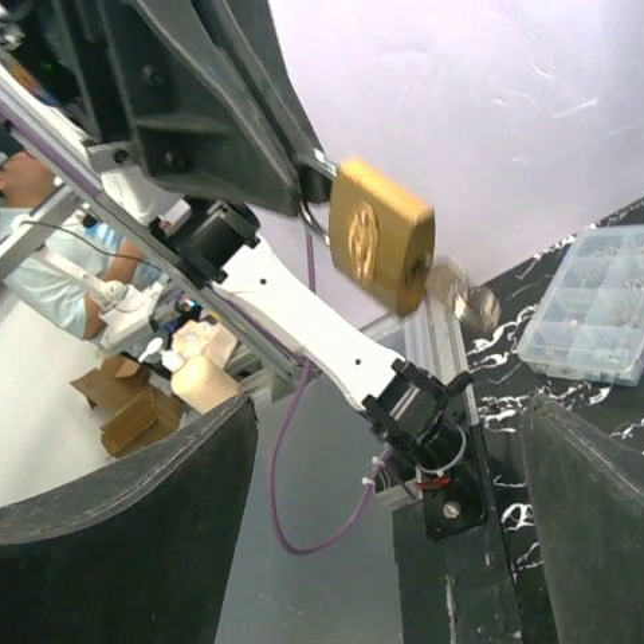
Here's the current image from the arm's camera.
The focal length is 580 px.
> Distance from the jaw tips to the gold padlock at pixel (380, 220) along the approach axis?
Around 4 centimeters forward.
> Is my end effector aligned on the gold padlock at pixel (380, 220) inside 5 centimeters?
yes
